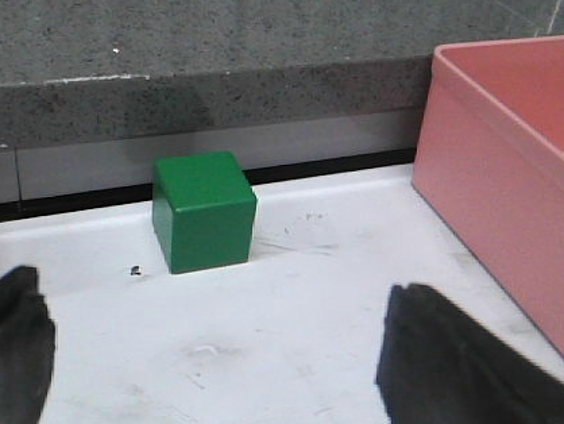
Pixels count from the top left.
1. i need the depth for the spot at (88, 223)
Approx. 0.403 m
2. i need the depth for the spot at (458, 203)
Approx. 0.428 m
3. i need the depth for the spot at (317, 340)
Approx. 0.361 m
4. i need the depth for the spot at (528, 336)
Approx. 0.382 m
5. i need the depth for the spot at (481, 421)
Approx. 0.085 m
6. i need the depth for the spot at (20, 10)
Approx. 0.407 m
